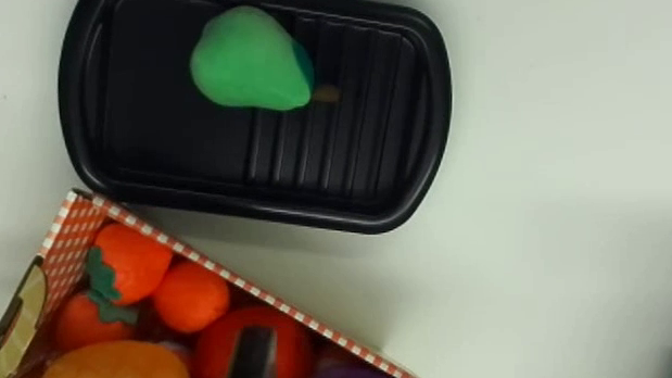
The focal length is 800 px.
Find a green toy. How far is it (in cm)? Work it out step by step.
Pixel: (250, 63)
Opposite edges: (193, 53), (310, 61)
Span in the image = √((310 − 193)² + (61 − 53)²) = 117 px
True span ≈ 7.4 cm
Depth = focal length × true span / span in the image = 800 × 7.4 / 117 = 50.6 cm
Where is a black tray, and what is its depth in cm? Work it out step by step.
Pixel: (327, 164)
Opposite edges: (60, 70), (446, 134)
Span in the image = √((446 − 60)² + (134 − 70)²) = 391 px
True span ≈ 25.7 cm
Depth = focal length × true span / span in the image = 800 × 25.7 / 391 = 52.6 cm
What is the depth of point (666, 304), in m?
0.616
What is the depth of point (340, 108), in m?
0.548
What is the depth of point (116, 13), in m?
0.523
